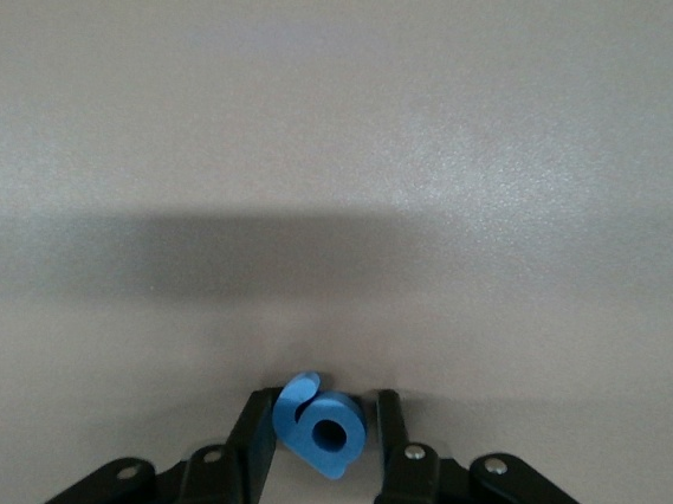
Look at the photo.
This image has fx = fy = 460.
In this image, the depth of point (44, 115) is roughly 15.7 centimeters.
Point (319, 95) lies at a distance from point (338, 353) of about 8.6 centimeters.
The depth of the blue curled letter seen at (323, 430) is 15.5 centimeters.
Looking through the camera, point (319, 95) is about 15.1 centimeters away.
